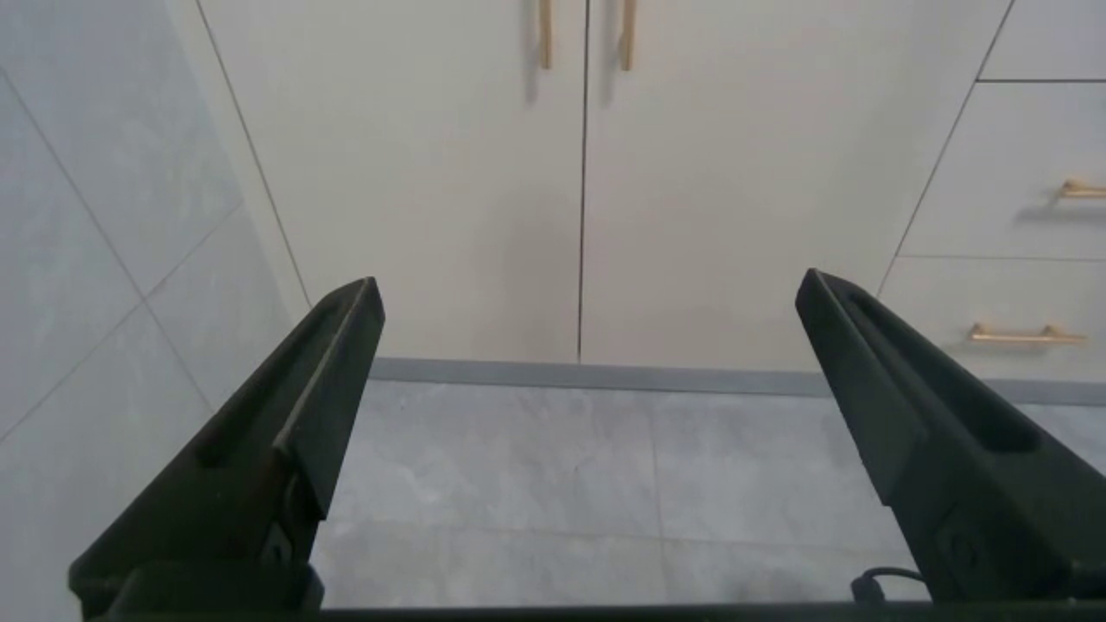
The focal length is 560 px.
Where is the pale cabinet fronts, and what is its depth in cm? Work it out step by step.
Pixel: (743, 173)
Opposite edges: (586, 180), (923, 186)
Span in the image = √((923 − 586)² + (186 − 180)²) = 337 px
Real span ≈ 40.8 cm
Distance from the camera = focal length × real span ÷ span in the image = 560 × 40.8 ÷ 337 = 67.8 cm
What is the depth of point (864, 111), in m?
0.611
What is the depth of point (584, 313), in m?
0.843
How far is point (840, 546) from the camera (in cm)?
78.7
